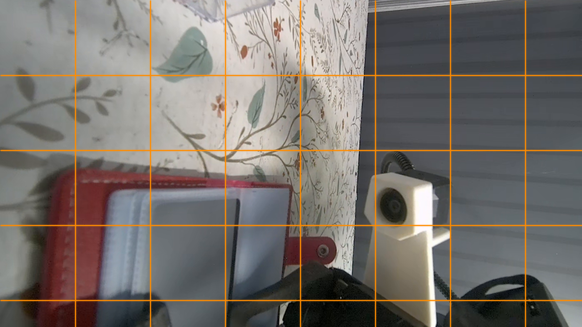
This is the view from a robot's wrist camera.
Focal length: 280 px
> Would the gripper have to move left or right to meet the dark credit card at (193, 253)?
left
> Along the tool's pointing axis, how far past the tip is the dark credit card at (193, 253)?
24 mm
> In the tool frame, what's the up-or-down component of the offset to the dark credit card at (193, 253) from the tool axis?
up 5 mm
